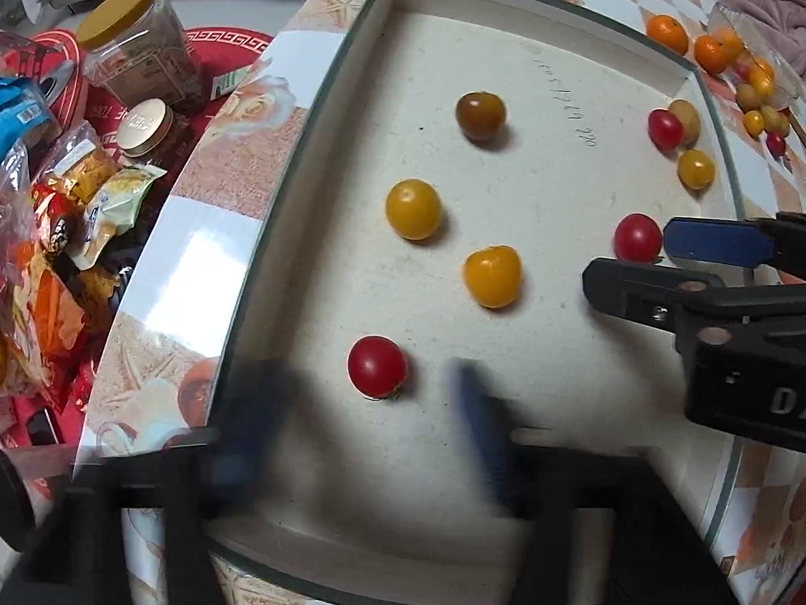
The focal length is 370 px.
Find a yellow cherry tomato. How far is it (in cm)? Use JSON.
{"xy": [493, 274], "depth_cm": 12.0}
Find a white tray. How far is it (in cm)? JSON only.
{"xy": [374, 512], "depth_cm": 11.4}
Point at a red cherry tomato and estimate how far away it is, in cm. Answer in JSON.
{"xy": [637, 239], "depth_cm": 11.6}
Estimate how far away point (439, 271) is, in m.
0.138
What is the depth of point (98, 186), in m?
0.314
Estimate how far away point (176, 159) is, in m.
0.371
